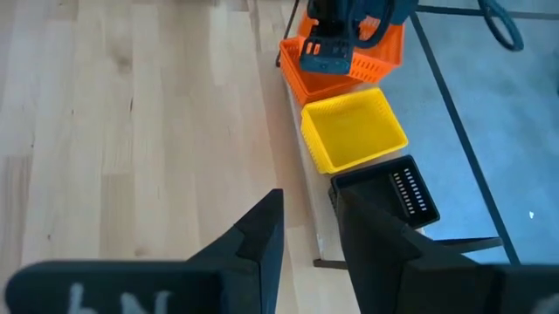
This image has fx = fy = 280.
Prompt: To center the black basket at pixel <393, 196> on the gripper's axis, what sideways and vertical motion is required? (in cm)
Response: Right 19.1 centimeters / down 18.6 centimeters

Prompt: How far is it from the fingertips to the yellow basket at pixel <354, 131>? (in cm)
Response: About 42.9 centimeters

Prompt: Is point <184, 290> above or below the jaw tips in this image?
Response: Below

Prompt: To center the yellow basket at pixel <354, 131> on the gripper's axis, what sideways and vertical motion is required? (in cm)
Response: Right 12.5 centimeters / down 8.1 centimeters

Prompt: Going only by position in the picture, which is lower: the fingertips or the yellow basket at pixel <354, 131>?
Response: The fingertips

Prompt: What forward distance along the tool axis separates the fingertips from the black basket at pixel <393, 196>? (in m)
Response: About 0.347 meters

